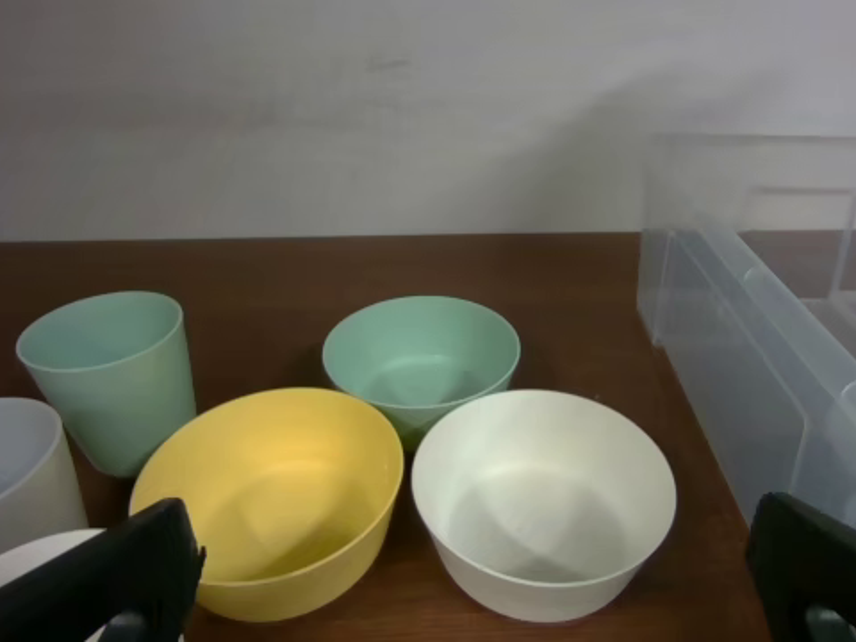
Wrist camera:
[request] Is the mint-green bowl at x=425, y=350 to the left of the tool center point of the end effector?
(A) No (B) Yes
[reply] (B)
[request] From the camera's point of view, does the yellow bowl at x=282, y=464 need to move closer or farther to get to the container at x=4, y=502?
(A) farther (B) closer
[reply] (B)
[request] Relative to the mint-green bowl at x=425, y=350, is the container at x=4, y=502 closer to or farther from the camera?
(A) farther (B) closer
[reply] (B)
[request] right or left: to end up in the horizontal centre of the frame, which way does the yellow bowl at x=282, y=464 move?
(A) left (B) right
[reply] (B)
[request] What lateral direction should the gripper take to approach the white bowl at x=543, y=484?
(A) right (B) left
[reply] (A)
